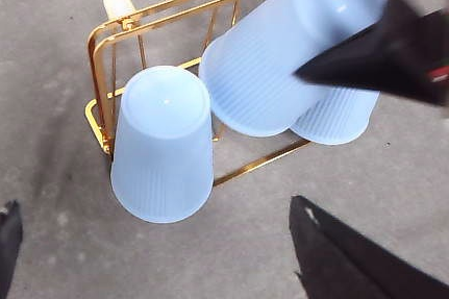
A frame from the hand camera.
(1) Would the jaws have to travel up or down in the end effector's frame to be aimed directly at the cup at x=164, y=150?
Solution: It's down.
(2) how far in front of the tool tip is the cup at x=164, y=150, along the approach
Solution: I'd say 15.1 cm.
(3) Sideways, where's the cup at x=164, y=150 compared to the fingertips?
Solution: About 0.3 cm to the right, I think.
